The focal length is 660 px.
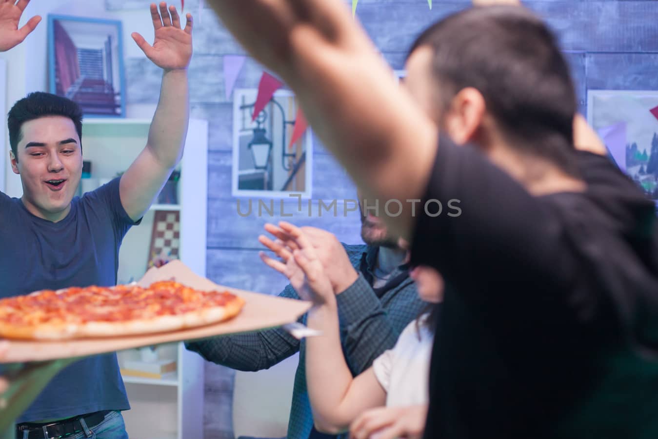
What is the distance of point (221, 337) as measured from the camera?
61.3 inches

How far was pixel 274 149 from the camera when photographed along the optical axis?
135 inches

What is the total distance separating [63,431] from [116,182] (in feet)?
2.46

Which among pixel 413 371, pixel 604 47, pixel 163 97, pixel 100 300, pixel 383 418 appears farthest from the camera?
pixel 604 47

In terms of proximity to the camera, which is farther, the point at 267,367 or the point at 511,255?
the point at 267,367

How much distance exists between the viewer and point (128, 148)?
353 cm

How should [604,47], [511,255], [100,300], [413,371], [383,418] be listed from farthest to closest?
[604,47], [100,300], [413,371], [383,418], [511,255]

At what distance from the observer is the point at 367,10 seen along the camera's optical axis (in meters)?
3.29

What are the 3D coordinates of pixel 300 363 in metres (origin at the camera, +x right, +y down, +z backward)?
(-0.07, 0.35, -1.62)

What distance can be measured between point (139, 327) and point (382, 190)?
0.80 metres

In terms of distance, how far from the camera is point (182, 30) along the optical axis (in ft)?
6.21

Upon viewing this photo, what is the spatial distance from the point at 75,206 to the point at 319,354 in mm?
1178

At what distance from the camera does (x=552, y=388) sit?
1.79 ft

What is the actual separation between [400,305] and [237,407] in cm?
202

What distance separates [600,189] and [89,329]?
89 centimetres

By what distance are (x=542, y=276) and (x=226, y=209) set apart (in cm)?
308

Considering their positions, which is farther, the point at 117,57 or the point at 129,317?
the point at 117,57

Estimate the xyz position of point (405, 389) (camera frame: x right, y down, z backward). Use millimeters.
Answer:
(125, 279, -1091)

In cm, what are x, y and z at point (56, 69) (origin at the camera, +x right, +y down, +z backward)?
(-139, -77, -341)

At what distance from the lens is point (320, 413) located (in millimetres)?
1237

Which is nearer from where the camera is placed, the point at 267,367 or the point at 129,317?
the point at 129,317

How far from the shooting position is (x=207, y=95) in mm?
3496

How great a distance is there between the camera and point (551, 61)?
0.60 metres
